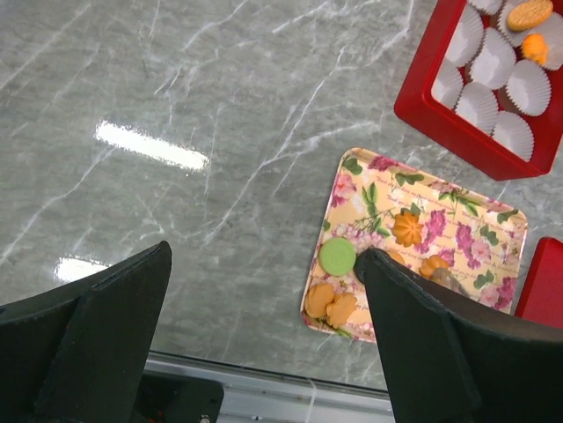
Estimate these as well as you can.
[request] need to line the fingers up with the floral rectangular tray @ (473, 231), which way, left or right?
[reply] Right.
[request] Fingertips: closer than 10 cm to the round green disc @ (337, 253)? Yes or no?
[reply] no
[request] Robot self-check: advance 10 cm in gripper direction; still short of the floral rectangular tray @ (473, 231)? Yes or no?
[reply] yes
